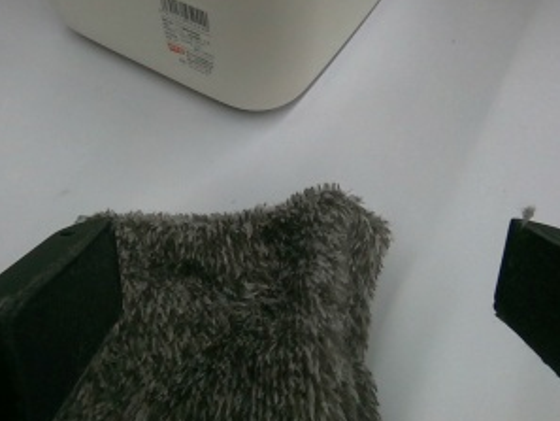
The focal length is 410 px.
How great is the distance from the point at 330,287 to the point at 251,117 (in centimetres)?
12.8

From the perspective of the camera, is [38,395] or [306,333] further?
[306,333]

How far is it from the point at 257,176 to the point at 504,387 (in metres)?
0.139

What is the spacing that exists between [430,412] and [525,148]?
15.0 centimetres

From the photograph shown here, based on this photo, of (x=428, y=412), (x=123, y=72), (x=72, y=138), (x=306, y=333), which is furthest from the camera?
(x=123, y=72)

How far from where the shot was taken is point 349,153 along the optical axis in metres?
0.215

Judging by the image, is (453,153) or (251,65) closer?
(251,65)

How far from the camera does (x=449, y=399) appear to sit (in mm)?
159

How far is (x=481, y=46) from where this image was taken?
0.867ft

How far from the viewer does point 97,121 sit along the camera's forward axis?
218mm

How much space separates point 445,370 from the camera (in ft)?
0.539

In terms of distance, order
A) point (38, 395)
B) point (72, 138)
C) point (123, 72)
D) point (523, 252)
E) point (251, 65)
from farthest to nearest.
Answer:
point (123, 72)
point (72, 138)
point (251, 65)
point (523, 252)
point (38, 395)

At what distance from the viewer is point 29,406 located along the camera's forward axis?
0.201 feet

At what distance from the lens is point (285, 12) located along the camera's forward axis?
0.532 ft

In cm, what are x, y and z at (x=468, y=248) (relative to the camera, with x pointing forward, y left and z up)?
(19.2, -8.8, -1.8)

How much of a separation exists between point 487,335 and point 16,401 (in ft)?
0.559

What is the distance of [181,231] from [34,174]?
0.346ft

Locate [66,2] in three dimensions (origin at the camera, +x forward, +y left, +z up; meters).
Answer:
(0.218, 0.116, 0.113)

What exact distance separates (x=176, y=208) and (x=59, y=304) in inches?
4.99

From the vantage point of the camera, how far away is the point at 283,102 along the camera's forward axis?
0.217 metres

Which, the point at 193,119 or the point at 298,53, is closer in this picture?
the point at 298,53

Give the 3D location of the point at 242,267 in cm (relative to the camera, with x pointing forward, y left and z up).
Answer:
(14.3, 1.3, -2.0)

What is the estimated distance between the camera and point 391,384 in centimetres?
16.1
